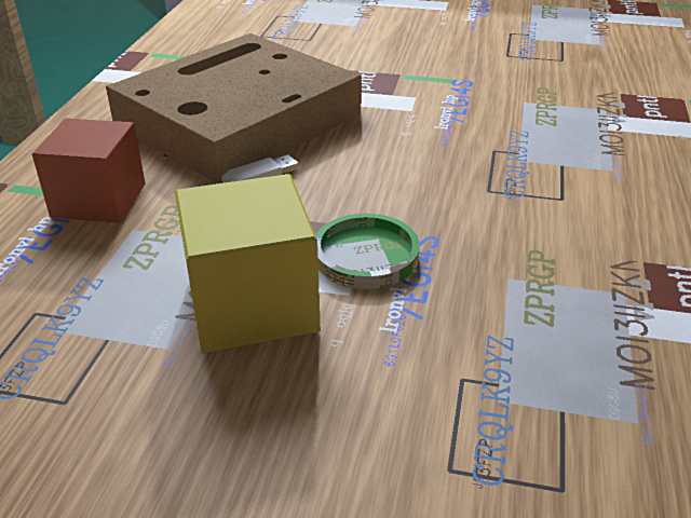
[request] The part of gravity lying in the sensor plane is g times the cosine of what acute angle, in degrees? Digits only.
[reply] 37
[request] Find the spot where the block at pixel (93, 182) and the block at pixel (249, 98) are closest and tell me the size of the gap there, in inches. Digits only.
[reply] 1.2
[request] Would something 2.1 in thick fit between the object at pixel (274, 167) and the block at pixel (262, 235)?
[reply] yes
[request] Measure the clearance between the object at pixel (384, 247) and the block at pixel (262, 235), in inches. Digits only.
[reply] 0.4
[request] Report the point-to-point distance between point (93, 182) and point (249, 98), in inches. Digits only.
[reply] 4.7
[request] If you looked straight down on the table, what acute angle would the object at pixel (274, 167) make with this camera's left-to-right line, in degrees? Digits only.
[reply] 33
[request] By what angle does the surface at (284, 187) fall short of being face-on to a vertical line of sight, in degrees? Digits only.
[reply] 0
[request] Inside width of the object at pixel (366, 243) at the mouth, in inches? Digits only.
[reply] 1.9
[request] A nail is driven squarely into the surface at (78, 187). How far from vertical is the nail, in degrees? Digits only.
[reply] 90
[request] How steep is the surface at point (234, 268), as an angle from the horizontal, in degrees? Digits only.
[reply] 90
